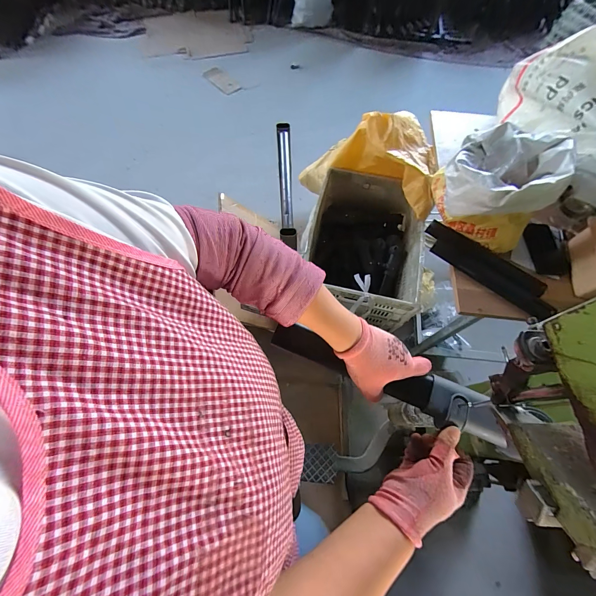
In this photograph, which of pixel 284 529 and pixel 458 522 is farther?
pixel 458 522

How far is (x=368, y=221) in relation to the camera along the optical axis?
1.475 m

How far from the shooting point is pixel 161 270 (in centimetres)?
22.3

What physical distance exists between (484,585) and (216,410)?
152.4cm

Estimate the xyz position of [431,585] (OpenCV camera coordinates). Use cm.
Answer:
(51.9, 111.9, 110.2)

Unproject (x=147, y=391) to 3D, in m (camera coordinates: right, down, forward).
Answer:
(-0.099, 0.061, 0.185)

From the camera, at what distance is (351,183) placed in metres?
1.421

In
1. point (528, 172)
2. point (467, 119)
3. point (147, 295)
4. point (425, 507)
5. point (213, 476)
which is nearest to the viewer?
point (213, 476)

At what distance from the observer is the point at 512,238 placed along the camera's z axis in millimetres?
752

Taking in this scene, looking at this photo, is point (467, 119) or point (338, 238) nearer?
point (467, 119)

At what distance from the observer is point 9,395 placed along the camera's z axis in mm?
134

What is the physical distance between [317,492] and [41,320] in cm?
117.7

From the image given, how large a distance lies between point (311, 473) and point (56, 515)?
1.141 m

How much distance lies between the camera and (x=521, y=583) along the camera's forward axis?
1043mm

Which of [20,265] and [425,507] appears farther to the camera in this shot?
[425,507]

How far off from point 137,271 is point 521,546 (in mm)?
1700

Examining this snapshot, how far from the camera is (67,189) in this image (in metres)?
0.198

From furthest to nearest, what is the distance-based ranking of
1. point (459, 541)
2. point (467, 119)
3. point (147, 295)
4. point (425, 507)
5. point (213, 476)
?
point (459, 541)
point (467, 119)
point (425, 507)
point (147, 295)
point (213, 476)

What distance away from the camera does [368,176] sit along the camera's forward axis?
1375 millimetres

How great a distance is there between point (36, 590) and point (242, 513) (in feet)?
0.360

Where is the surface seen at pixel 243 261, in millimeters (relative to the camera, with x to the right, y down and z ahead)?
(-64, -42, 332)

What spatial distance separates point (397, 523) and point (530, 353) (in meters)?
0.227

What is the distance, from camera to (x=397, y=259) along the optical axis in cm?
134.6
